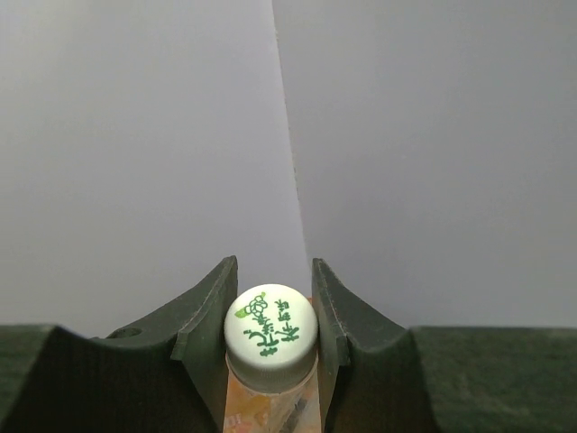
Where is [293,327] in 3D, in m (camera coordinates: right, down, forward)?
(0.001, 0.032, 0.105)

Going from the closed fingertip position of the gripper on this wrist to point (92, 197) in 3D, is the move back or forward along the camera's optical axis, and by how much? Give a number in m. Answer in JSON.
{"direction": "forward", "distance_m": 0.223}

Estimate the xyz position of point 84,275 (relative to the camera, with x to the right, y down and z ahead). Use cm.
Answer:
(-21.7, 5.7, 36.6)

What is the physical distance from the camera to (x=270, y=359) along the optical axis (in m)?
0.100

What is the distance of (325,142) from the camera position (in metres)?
0.568

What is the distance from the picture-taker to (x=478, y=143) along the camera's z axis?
420 mm

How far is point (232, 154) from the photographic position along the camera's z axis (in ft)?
1.682

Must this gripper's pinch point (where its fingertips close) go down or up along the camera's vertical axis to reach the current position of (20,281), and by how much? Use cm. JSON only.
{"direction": "down", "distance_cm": 3.8}

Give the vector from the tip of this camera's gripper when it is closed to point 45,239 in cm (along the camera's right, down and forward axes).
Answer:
(-23.4, -0.1, 19.2)

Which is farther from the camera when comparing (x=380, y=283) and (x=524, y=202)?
(x=380, y=283)

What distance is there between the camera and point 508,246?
1.409ft

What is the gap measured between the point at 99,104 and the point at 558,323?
1.901 feet

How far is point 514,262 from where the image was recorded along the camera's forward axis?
429 millimetres

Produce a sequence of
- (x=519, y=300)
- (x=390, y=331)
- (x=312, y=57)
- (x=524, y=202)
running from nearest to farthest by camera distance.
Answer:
(x=390, y=331) < (x=524, y=202) < (x=519, y=300) < (x=312, y=57)

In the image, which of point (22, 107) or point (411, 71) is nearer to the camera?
point (22, 107)

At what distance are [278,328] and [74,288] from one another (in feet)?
1.107

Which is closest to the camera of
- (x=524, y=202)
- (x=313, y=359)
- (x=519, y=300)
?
(x=313, y=359)

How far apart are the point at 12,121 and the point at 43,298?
0.552 feet

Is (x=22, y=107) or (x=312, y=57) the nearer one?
(x=22, y=107)

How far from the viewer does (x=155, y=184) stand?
42.4 cm

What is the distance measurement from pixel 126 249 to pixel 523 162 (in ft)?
1.507

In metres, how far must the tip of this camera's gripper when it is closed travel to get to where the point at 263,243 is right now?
0.411

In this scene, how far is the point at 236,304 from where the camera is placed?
0.110 m

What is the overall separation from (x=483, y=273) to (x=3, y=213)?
1.759 ft

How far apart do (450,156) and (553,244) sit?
153 mm

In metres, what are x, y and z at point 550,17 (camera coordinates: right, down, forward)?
(0.254, -0.199, 0.343)

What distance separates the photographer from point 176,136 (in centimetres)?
44.6
